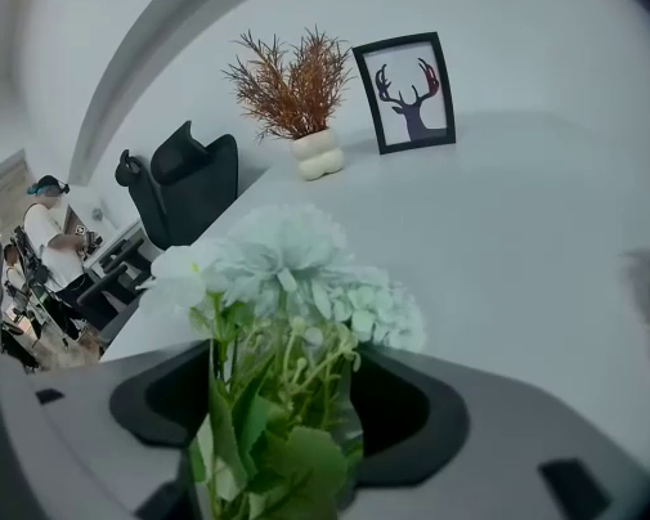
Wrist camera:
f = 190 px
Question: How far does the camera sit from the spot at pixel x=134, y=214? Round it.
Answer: 108 centimeters.

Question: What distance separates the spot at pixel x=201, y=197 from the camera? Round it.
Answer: Somewhere near 61 centimeters.

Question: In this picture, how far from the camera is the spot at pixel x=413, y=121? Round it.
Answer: I'd say 30 centimeters.

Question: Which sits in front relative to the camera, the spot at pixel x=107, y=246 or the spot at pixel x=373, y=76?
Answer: Should be the spot at pixel x=373, y=76.

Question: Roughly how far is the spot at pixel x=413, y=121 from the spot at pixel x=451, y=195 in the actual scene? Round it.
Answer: Somewhere around 20 centimeters.

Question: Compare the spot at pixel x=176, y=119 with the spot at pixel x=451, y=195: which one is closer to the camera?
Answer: The spot at pixel x=451, y=195 is closer.

